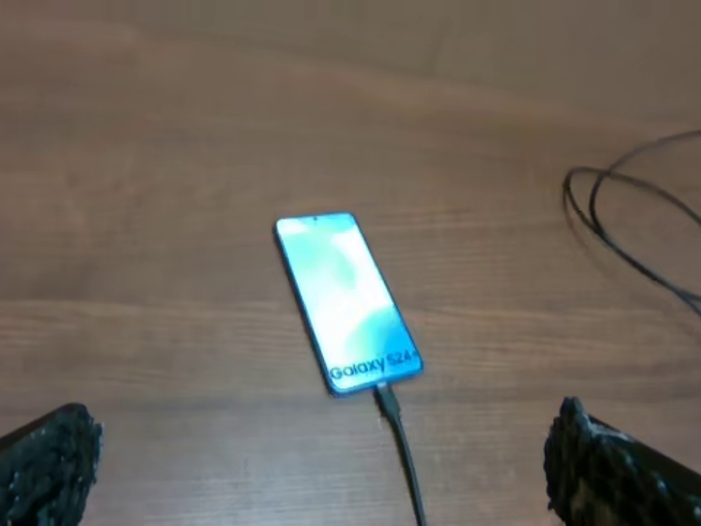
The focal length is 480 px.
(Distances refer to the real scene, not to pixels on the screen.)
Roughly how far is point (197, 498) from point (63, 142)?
31.7cm

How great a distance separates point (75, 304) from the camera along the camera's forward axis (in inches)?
12.31

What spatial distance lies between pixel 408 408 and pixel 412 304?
0.091 metres

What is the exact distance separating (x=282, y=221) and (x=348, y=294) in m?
0.087

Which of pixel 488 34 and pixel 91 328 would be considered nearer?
pixel 91 328

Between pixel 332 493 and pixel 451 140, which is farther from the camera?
pixel 451 140

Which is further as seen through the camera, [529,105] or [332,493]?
[529,105]

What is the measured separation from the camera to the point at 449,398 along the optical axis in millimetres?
350

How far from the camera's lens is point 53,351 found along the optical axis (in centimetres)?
29.1

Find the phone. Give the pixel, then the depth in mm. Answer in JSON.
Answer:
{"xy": [349, 304], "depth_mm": 367}

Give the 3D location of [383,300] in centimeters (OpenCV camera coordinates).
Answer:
(2.6, 2.9, 37.7)

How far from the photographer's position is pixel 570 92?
2.360 ft

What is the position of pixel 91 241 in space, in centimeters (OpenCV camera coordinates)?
(-19.4, -1.6, 34.6)

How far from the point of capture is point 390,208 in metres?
0.460

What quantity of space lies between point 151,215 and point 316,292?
0.148m

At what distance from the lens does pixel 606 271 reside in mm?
493

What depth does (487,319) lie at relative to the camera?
16.05 inches

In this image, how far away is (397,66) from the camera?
25.09 inches
